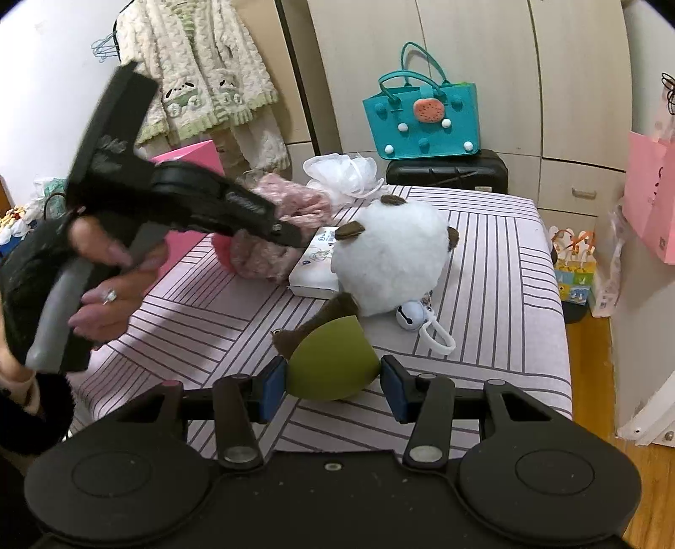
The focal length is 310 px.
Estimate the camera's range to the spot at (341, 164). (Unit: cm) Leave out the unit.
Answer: 32.0
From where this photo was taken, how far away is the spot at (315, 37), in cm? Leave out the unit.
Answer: 81.5
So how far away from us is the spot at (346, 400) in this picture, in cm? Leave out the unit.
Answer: 17.1
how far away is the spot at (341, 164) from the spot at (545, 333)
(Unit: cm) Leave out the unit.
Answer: 25.8
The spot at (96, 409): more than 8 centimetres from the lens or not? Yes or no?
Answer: Yes.
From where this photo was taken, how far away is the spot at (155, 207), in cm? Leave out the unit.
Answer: 15.7
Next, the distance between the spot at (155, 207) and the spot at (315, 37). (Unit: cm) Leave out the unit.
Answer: 106.1
